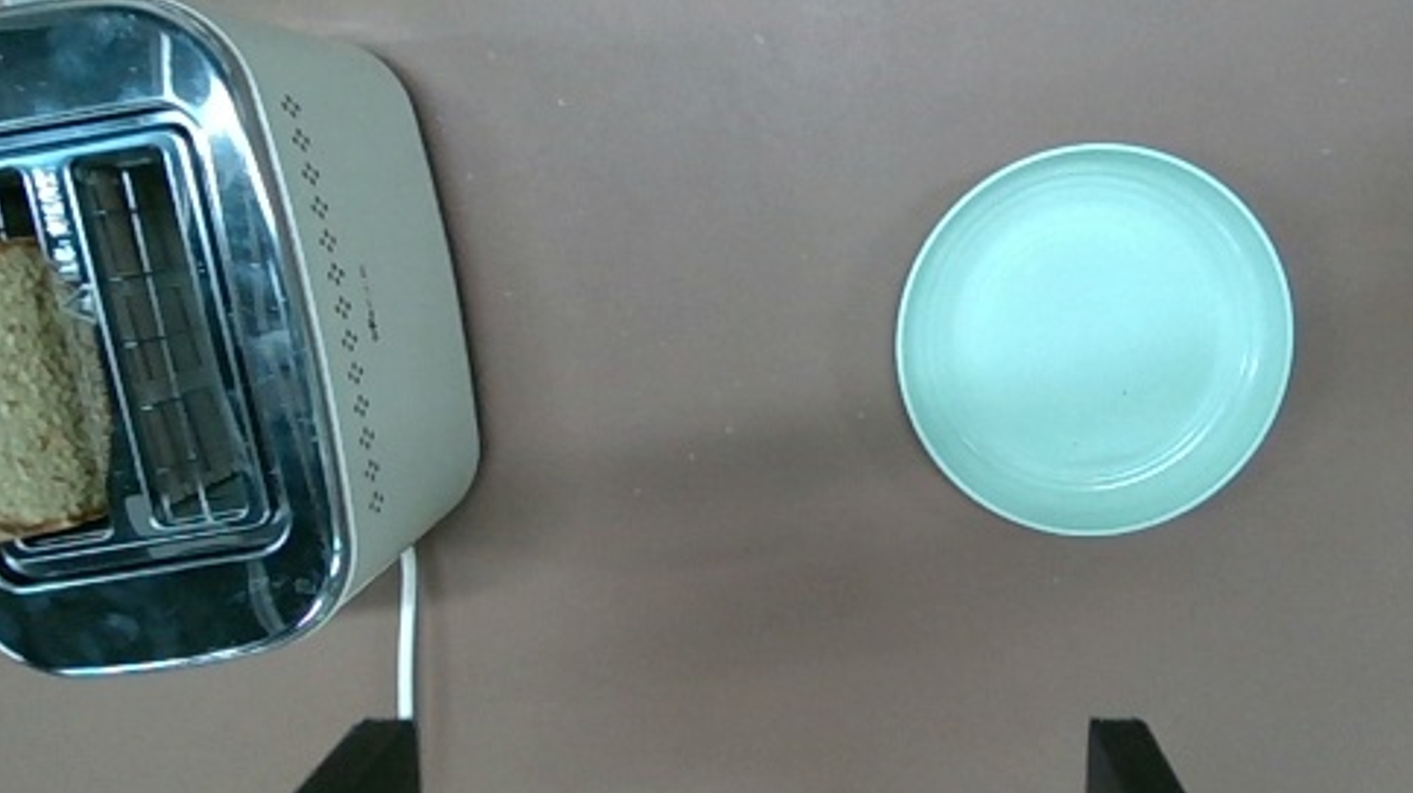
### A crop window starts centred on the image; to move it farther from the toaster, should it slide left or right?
right

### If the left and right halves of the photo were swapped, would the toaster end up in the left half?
no

